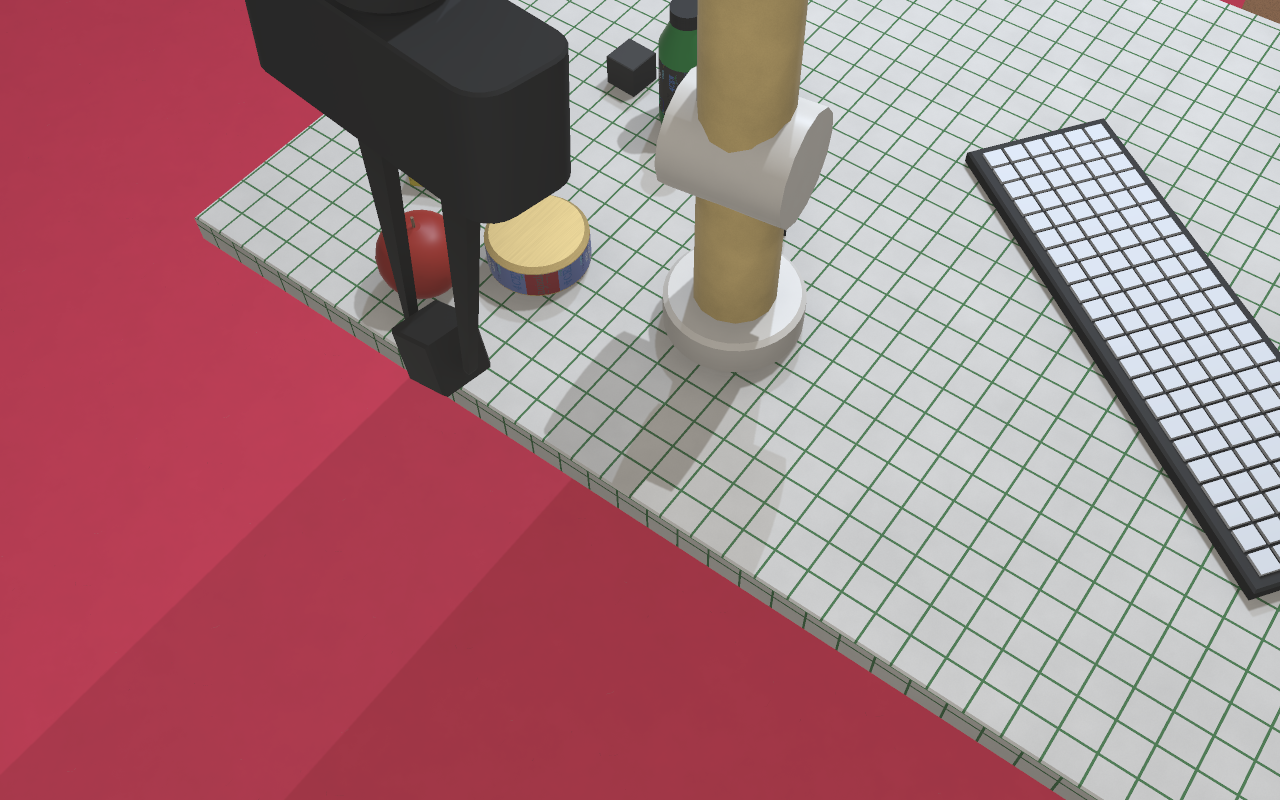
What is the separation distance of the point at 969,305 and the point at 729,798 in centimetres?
90.7

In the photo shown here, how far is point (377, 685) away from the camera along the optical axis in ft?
5.786

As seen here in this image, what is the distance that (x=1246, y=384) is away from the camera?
0.933 meters

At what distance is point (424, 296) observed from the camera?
99.0 centimetres

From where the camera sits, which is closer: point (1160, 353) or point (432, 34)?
point (432, 34)

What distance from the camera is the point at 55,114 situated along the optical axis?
242.5cm

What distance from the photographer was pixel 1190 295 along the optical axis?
980 mm

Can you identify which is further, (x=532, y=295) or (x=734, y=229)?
(x=532, y=295)

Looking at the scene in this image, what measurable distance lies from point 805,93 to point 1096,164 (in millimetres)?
259

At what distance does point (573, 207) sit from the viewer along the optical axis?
102.1cm

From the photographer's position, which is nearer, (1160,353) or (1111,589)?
(1111,589)

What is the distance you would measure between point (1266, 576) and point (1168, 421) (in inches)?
5.06

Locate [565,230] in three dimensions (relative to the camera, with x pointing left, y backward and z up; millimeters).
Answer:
(59, -1007, 135)

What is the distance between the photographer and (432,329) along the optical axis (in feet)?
1.773

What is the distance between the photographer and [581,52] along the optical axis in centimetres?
117.7

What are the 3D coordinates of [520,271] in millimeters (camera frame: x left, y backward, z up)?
(93, -988, 100)

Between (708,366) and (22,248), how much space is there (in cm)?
172.5
